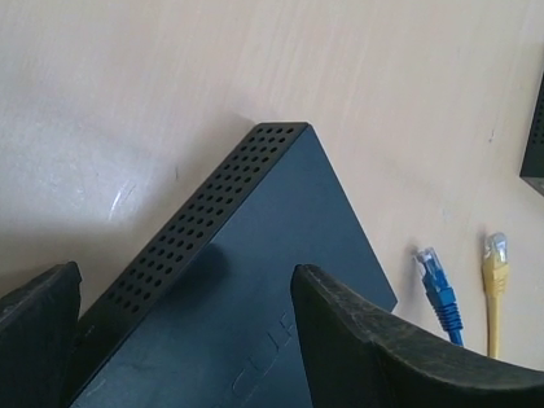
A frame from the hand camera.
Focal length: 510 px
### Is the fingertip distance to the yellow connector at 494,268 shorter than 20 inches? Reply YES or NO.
YES

